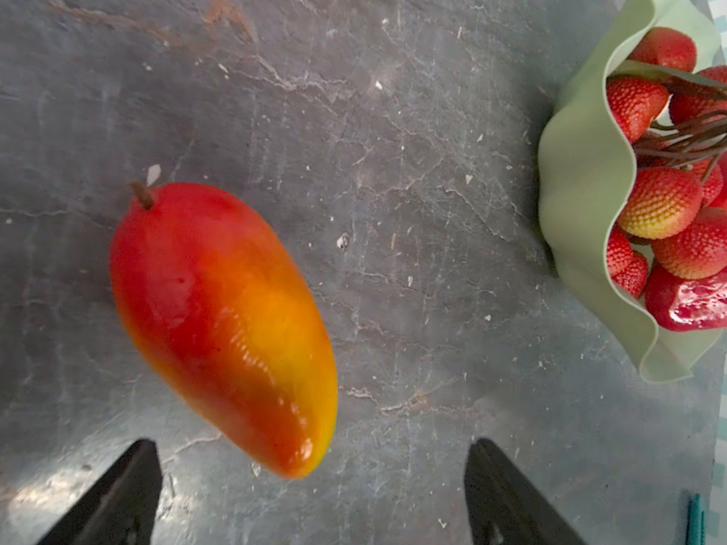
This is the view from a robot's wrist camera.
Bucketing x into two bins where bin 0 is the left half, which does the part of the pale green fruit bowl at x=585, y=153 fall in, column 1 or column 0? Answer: column 1
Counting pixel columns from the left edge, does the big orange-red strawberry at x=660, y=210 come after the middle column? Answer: yes
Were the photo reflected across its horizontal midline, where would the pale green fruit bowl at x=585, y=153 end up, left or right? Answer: right
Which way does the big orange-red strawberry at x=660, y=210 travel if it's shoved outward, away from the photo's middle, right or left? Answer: right
